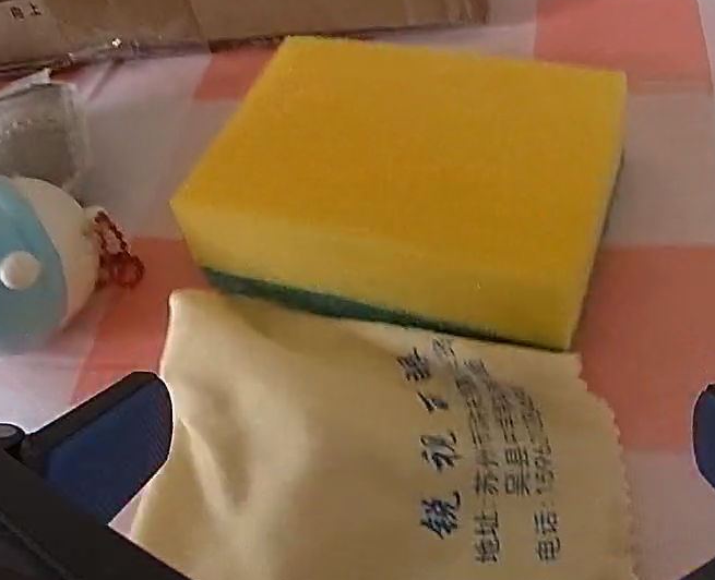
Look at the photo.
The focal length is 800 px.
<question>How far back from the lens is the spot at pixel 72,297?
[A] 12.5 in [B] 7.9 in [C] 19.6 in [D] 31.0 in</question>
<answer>B</answer>
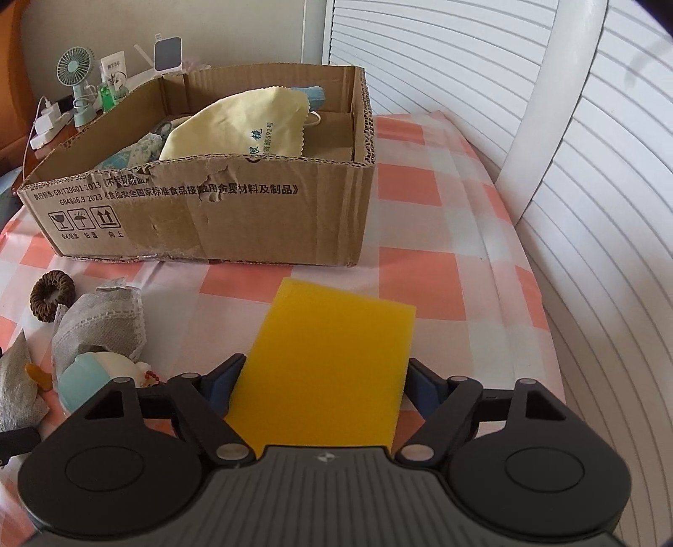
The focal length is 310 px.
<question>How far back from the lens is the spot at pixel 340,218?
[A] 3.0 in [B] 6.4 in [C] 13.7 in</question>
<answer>B</answer>
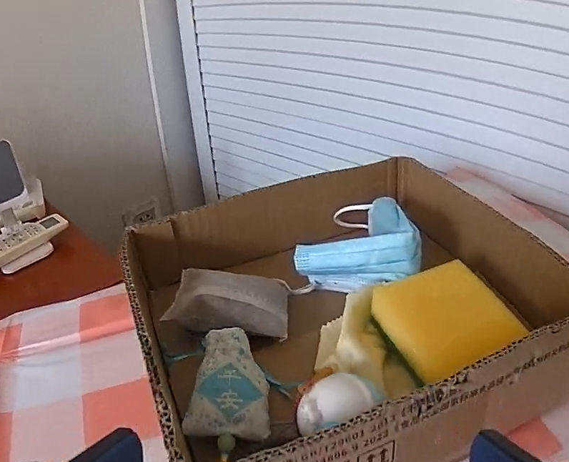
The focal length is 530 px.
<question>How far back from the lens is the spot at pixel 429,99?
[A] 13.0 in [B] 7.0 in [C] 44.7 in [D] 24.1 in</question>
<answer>D</answer>
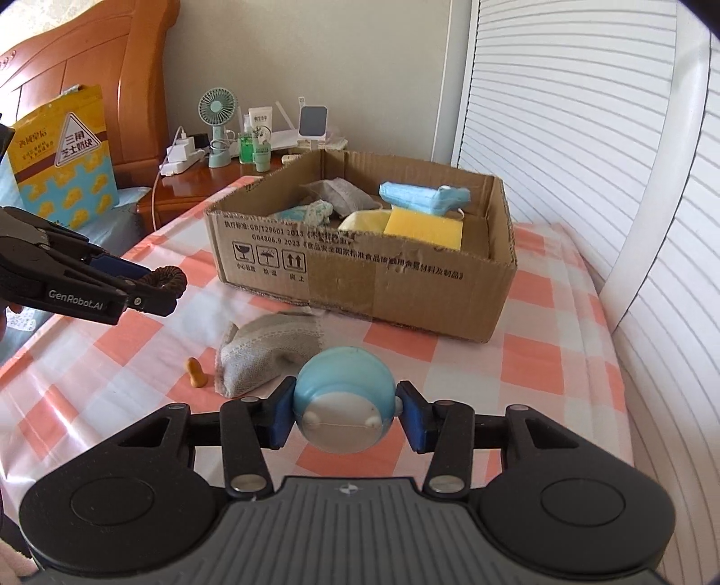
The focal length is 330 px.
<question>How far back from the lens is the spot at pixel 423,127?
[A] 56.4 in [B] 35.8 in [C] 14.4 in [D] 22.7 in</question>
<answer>B</answer>
